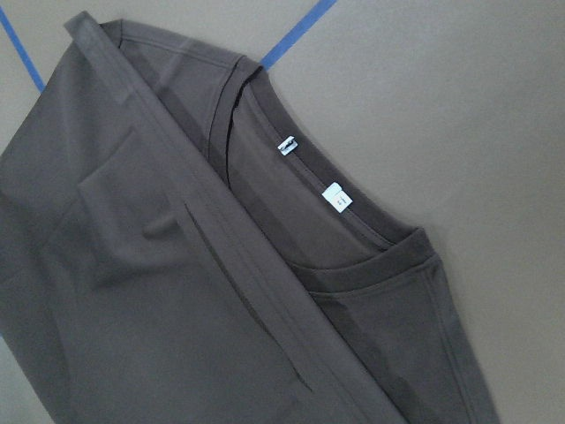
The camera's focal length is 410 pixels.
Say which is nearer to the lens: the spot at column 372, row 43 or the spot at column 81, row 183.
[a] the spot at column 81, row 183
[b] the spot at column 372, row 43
[b]
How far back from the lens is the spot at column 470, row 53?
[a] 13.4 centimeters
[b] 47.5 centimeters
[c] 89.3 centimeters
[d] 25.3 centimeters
[d]
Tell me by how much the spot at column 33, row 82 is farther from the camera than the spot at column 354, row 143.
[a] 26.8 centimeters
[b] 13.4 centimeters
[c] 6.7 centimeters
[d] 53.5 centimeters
[b]
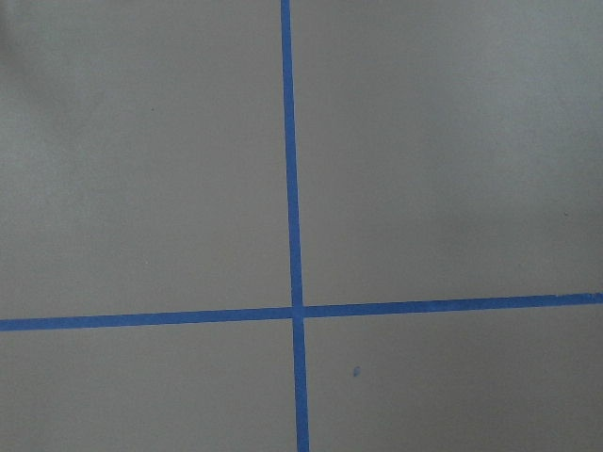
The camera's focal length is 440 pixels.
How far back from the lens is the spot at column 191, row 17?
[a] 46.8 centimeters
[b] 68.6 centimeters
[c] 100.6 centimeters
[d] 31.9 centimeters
[a]
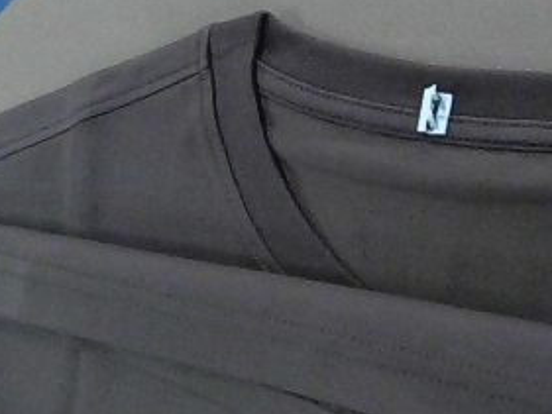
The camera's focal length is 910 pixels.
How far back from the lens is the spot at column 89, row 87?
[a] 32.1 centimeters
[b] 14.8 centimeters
[a]
